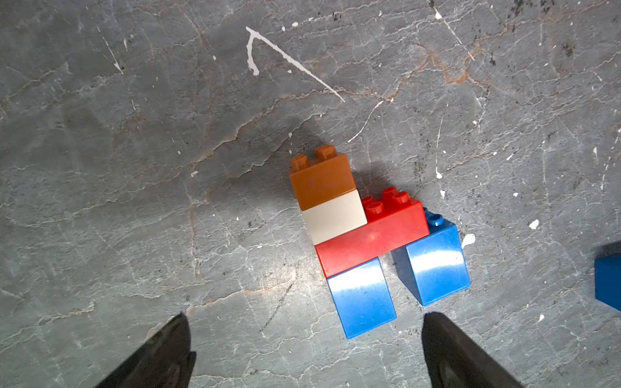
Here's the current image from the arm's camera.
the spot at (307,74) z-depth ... 0.156 m
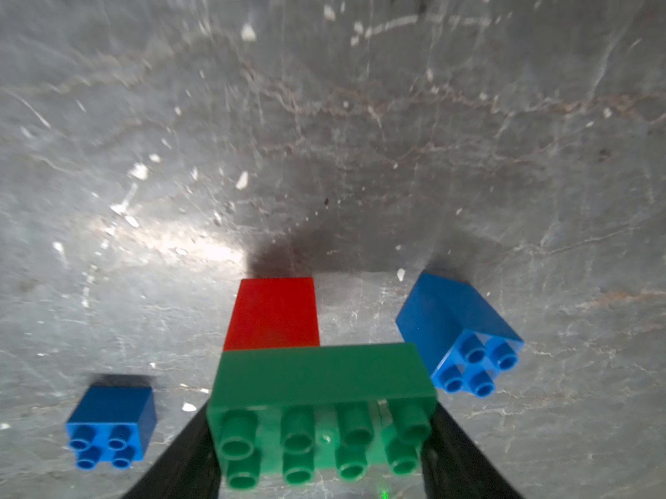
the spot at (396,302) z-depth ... 0.150 m
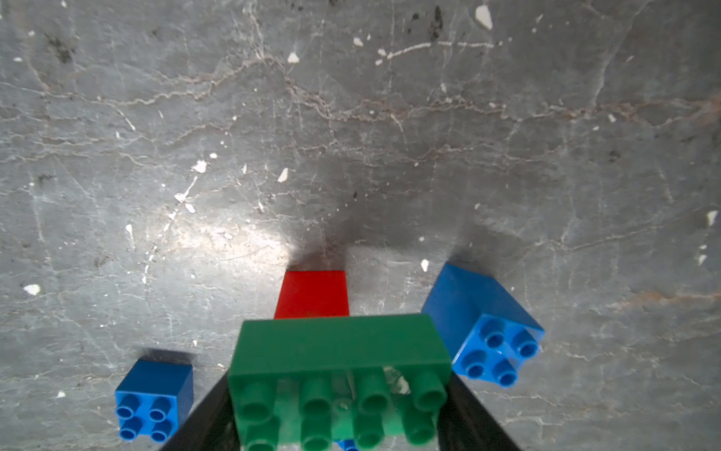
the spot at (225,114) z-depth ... 0.114 m
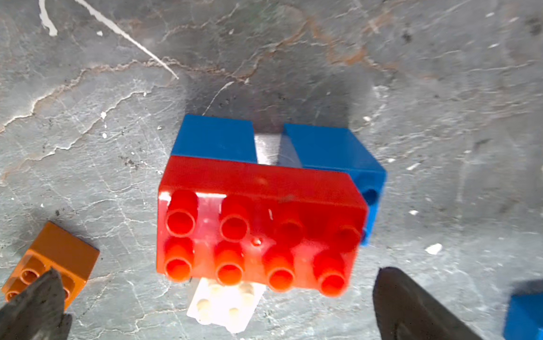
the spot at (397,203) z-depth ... 0.180 m
